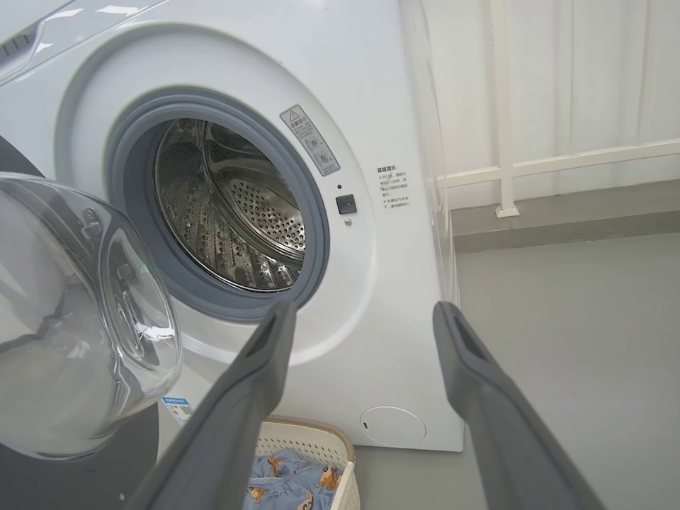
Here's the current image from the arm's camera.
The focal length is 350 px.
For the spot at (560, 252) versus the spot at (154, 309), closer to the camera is the spot at (154, 309).
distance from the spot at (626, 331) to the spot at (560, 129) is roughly 60.0cm
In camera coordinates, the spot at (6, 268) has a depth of 23.8cm.
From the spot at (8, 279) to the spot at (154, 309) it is 13.4cm.
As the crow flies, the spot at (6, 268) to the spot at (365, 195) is 30.6cm.
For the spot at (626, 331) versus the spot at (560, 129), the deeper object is the spot at (560, 129).
